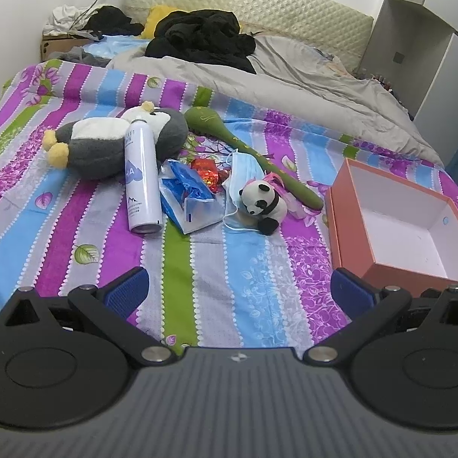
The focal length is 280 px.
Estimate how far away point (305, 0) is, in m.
1.586
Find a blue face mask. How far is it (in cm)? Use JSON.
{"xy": [246, 169], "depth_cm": 60.6}
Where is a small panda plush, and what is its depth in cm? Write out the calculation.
Location: (263, 201)
Endpoints: (251, 181), (278, 227)
Size in pixels = sqrt((278 - 251)**2 + (227 - 181)**2) = 53 px
True size ~ 10.1 cm
Distance from the camera = focal length * true size / size in pixels = 280 * 10.1 / 53 = 53.4 cm
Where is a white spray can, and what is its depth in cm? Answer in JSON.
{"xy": [145, 218], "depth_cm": 43.6}
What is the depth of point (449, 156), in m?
2.062
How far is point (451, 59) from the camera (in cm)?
142.2
